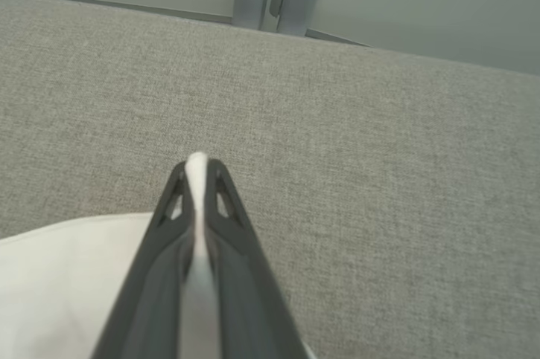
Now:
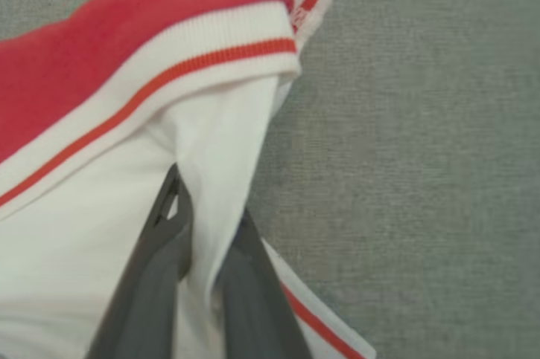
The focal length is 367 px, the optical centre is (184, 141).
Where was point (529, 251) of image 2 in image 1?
out of view
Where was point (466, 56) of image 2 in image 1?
out of view
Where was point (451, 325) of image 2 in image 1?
out of view
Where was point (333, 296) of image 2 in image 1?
out of view
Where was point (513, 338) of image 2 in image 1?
out of view
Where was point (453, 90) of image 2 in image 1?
out of view
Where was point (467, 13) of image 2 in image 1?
out of view
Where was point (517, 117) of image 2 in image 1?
out of view
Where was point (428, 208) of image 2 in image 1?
out of view
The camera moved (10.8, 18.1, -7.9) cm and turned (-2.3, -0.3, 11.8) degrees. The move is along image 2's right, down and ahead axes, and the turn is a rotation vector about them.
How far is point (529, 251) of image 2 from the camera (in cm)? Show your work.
Match in image 1: out of view, so can't triangulate
Depth by eye ≈ 13.3 cm
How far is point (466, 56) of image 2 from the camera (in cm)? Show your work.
Match in image 1: out of view, so can't triangulate
Depth by eye ≈ 16.2 cm
